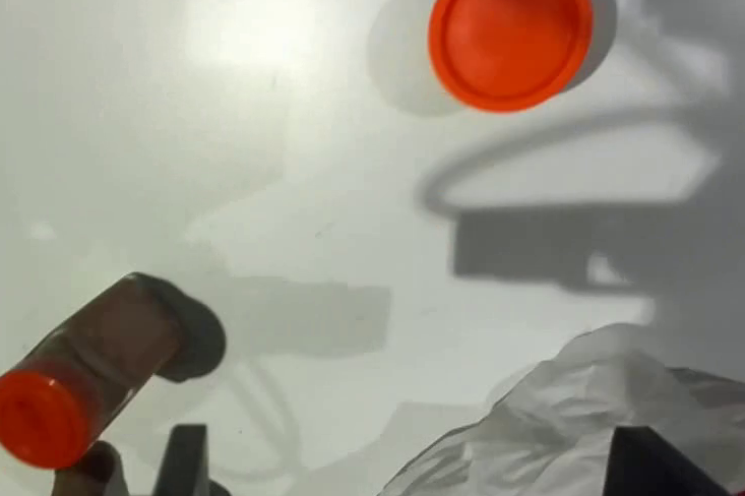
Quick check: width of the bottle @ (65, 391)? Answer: around 4.1 centimetres
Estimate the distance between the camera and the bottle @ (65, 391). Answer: around 27.8 centimetres
